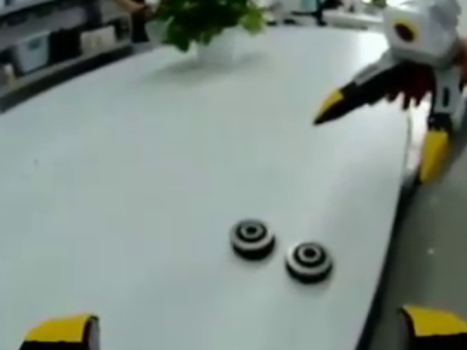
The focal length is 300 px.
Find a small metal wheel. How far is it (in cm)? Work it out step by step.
Pixel: (252, 238)
Edges: (231, 240), (275, 240)
Span in the image = 275 − 231 = 44 px
Actual span ≈ 4.2 cm
Distance from the camera = focal length × actual span ÷ span in the image = 300 × 4.2 ÷ 44 = 28.6 cm
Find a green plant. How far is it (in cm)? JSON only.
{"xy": [195, 12], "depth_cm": 77.1}
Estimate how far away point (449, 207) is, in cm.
28.1
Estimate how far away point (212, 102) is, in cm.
64.5
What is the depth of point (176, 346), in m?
0.214
